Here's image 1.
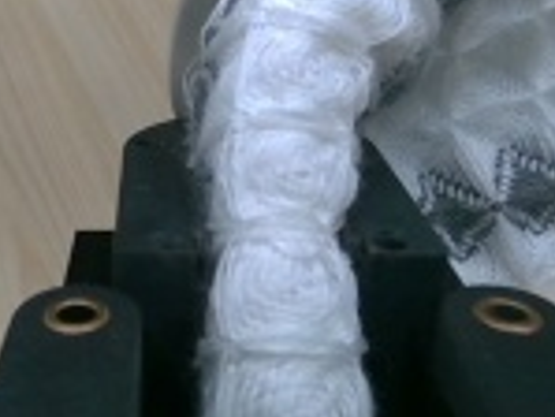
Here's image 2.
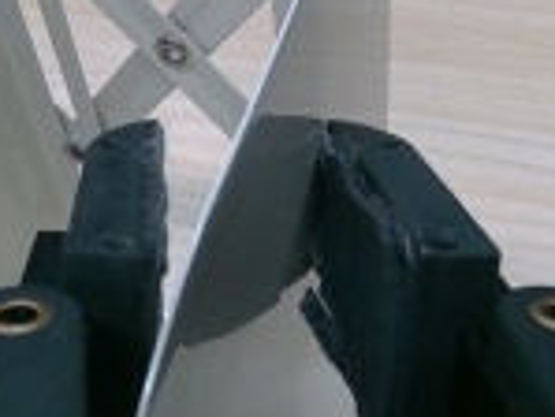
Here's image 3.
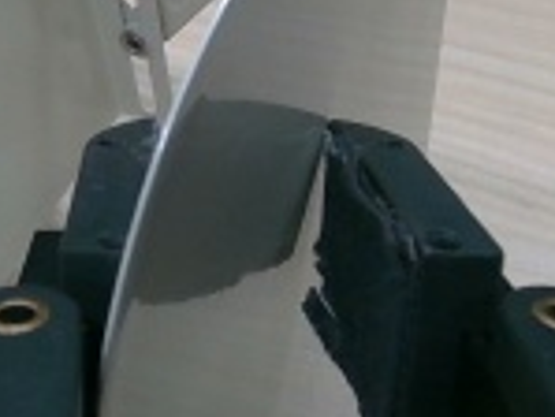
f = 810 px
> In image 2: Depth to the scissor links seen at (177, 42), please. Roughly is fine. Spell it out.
Seven inches.
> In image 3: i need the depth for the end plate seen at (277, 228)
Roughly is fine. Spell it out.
Four inches.
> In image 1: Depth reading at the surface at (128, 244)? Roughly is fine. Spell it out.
Three inches.
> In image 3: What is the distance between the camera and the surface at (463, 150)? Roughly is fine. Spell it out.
Eleven inches.
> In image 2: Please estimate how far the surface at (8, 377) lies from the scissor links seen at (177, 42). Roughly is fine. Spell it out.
Five inches.
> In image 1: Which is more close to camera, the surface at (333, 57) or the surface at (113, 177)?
The surface at (333, 57).
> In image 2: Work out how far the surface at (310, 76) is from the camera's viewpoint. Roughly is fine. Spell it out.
Four inches.
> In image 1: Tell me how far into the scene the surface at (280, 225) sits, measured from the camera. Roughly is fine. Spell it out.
Three inches.
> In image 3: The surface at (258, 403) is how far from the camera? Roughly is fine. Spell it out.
Five inches.
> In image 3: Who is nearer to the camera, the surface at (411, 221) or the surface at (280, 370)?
The surface at (411, 221).
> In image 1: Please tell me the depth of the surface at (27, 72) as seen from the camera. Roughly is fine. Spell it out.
Eleven inches.
